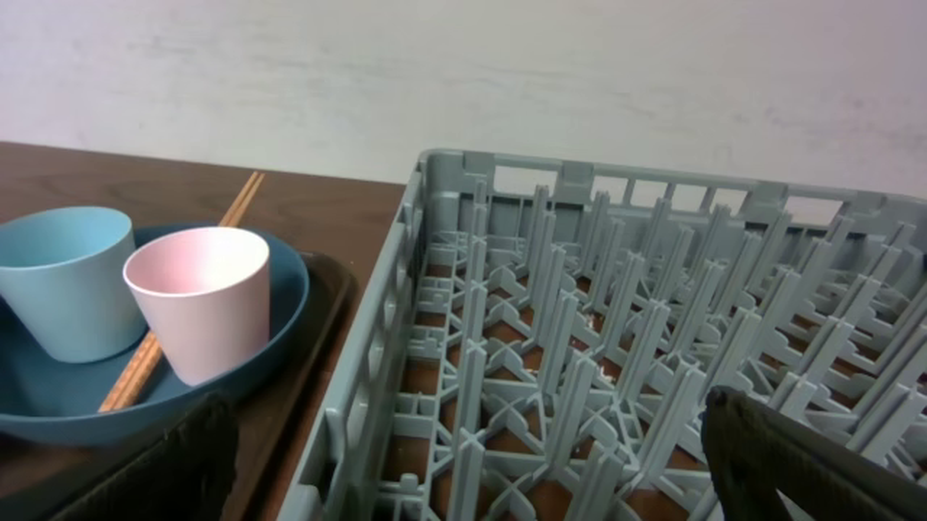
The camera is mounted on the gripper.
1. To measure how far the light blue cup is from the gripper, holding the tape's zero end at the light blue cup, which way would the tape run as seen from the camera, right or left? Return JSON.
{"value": "right"}
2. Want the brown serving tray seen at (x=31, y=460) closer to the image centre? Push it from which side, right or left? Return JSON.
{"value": "left"}
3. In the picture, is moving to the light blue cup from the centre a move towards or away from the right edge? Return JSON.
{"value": "away from"}
